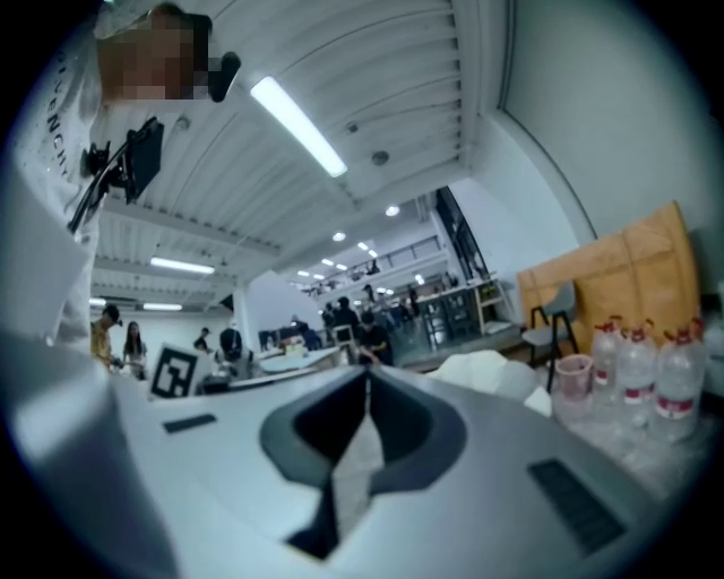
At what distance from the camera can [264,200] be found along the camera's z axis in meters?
2.01

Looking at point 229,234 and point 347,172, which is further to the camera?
point 229,234

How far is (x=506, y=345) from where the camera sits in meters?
1.62

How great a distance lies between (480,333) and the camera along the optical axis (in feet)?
7.32

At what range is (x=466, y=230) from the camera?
171.75 inches

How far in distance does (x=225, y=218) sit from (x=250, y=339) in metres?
2.87

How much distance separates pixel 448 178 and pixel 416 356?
8.939 feet

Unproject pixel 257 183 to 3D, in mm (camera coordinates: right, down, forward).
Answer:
(-1333, -1231, 1699)

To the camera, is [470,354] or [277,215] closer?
[470,354]

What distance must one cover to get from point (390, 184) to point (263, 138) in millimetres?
1896

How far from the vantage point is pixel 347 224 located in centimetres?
280.9

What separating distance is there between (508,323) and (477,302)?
0.64 meters

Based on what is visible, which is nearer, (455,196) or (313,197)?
(313,197)

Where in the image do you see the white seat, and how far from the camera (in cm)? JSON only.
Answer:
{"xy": [492, 371], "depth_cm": 81.1}

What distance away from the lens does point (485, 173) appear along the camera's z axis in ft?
5.72

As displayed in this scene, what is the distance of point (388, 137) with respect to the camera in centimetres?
159.5

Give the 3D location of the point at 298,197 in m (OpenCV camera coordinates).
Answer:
(-0.968, -1.236, 2.175)

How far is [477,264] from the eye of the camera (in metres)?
4.34
